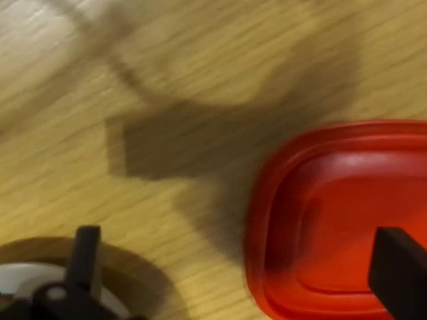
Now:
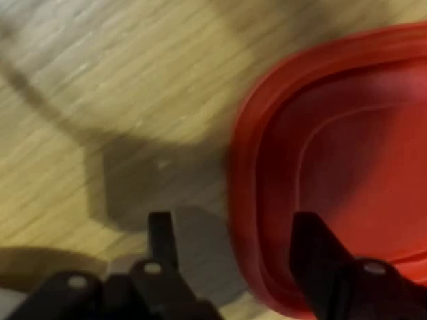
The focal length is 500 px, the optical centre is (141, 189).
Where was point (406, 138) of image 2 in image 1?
[386, 201]
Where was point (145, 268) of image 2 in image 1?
on the gripper
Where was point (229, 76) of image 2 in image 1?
[263, 138]
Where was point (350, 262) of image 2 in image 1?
on the gripper
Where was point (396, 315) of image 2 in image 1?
on the gripper
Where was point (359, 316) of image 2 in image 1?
on the gripper
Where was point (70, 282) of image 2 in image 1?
on the gripper
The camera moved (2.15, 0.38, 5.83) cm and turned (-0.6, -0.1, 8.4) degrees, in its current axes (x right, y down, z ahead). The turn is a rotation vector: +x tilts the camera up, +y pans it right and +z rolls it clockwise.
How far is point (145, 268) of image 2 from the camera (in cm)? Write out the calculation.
Same point in image 1: it moves with the camera, so can't triangulate
Estimated depth ≈ 12.5 cm
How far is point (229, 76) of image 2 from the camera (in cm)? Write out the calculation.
Same point in image 1: (263, 138)
Lens distortion: small
Corrected for the turn = (263, 138) rotated by (0.6, 0.1, -8.4) degrees = (255, 115)
Shift in y = 115 - 76 = 39 px
Pixels from centre = 115 - 189 = -74 px
Depth = (focal length · move down - pixels from centre · move ahead) / shift = (500 · 0.38 - (-74) · 5.83) / 39 = (190 - (-431.42)) / 39 = 621.42 / 39 = 15.9 cm
